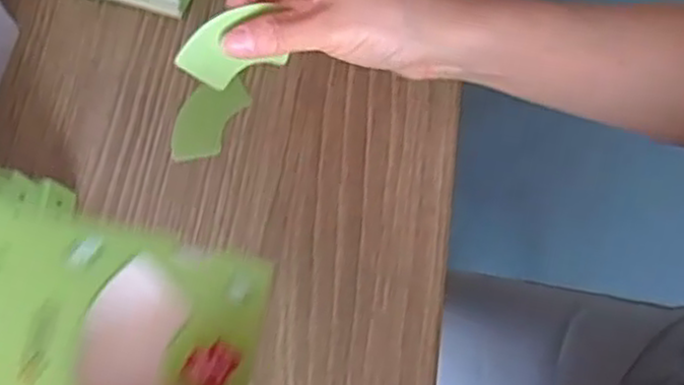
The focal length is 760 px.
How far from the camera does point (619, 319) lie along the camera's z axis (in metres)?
0.593

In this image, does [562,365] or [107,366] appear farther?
[562,365]

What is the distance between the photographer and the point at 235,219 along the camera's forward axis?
0.418 m

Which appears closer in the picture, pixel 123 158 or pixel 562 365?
pixel 123 158

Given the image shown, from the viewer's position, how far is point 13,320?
10.44 inches

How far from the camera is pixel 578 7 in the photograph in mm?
382

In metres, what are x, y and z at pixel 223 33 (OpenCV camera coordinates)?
(-0.057, -0.077, 0.369)

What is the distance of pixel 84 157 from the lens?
0.439 m

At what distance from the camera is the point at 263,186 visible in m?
0.424

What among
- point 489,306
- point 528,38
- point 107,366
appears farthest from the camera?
point 489,306

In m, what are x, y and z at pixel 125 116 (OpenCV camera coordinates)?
(-0.126, -0.044, 0.449)

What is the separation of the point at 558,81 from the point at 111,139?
0.826 feet

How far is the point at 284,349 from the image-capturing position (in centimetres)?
38.4

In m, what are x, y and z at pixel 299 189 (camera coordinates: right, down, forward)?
(-0.023, -0.002, 0.421)

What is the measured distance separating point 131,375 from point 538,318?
405 mm

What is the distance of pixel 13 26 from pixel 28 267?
0.253 m

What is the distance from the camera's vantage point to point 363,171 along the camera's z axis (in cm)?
42.5

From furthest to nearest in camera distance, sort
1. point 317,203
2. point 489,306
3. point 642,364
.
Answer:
point 489,306 > point 642,364 > point 317,203

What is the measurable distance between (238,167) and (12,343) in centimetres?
18.9

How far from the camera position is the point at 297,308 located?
1.288 feet

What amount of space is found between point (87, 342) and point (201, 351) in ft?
0.132

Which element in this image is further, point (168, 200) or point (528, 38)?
point (168, 200)

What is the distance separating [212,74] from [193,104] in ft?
0.236
